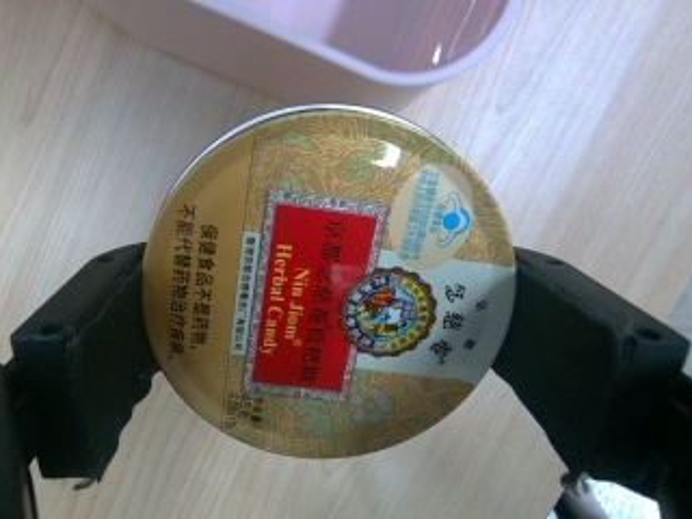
[INFO] width of the round gold candy tin seen at column 327, row 286 in scene (cm): 7
[INFO] depth at the round gold candy tin seen at column 327, row 286 (cm): 9
